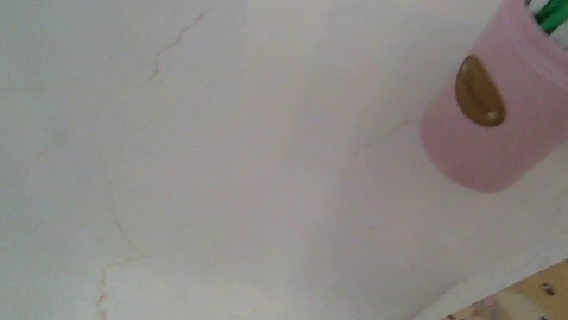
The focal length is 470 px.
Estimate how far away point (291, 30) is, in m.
0.441
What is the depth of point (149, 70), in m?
0.383
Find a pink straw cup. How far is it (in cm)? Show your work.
Pixel: (521, 96)
Opposite edges: (462, 64), (562, 141)
Size in pixels = sqrt((562 - 462)^2 + (141 - 64)^2) = 126 px
Real size ≈ 9.0 cm
Distance = focal length * real size / size in pixels = 470 * 9.0 / 126 = 33.6 cm
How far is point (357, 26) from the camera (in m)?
0.464
